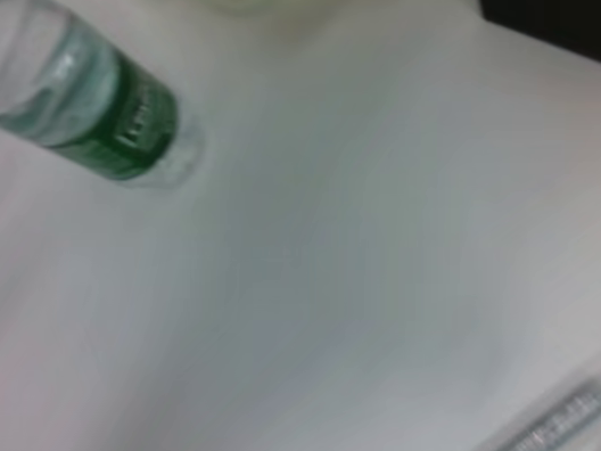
Camera-to-surface at 121,66 range? A rough figure will do. 326 millimeters
Camera-to-surface at 42,199 range? A rough figure will do. 427 millimeters
Tell me: the surface at 229,193 or the surface at 543,281, which is nearer the camera? The surface at 543,281
